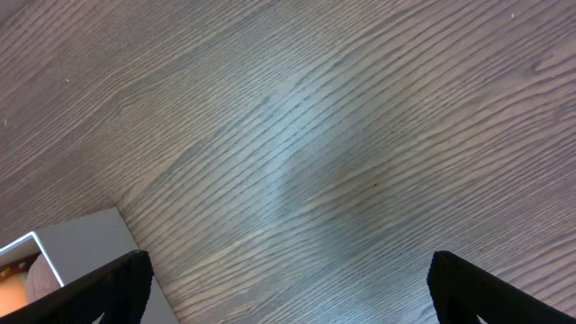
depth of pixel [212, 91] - 328 mm
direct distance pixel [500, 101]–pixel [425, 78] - 79 mm
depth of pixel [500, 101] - 295 mm
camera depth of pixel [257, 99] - 322 mm
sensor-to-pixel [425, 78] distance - 302 mm
